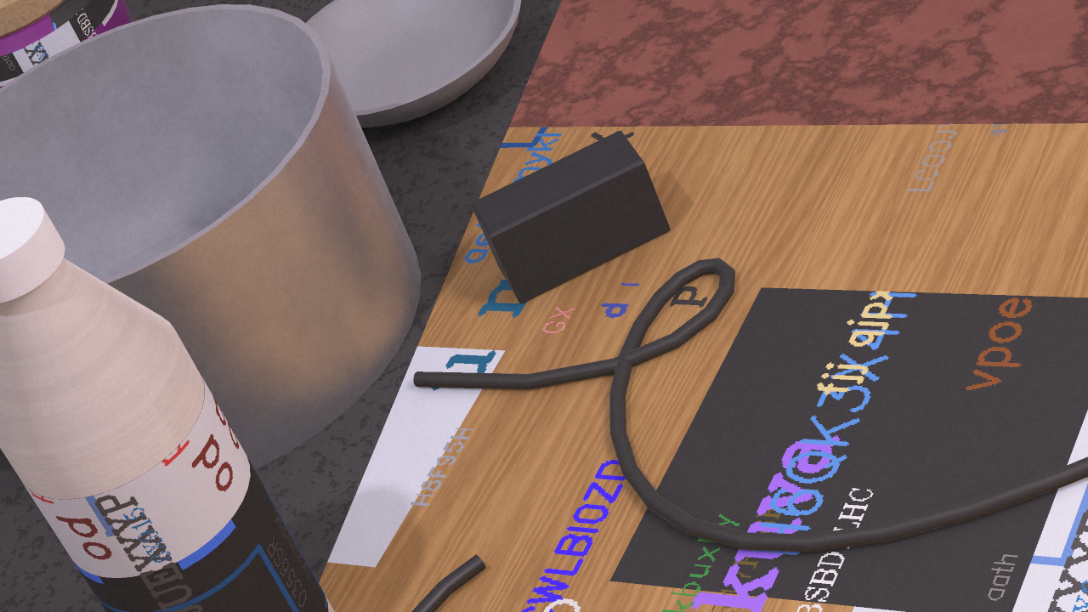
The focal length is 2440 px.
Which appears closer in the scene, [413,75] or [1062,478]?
[1062,478]

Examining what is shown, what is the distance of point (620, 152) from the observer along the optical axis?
864 mm

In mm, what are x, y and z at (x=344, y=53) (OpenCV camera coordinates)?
(-85, -107, 1034)

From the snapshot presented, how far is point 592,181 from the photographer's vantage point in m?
0.856

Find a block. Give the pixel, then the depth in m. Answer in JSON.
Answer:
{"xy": [571, 216], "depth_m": 0.858}

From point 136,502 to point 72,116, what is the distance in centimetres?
29.1

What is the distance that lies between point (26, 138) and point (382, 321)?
171 mm

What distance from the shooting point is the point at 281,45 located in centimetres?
90.6

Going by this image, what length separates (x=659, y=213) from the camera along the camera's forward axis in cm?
86.9

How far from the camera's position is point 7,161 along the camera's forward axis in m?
0.930

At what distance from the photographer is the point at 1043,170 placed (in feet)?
2.726

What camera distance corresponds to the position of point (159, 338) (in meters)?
0.688

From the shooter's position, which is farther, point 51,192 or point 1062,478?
point 51,192

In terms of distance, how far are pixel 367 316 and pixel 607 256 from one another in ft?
0.290

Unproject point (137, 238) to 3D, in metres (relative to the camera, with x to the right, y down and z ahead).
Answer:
(-0.162, -0.027, 0.974)

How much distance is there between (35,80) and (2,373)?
277mm

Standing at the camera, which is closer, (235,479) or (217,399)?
(235,479)

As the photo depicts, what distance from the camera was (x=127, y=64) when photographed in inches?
36.83
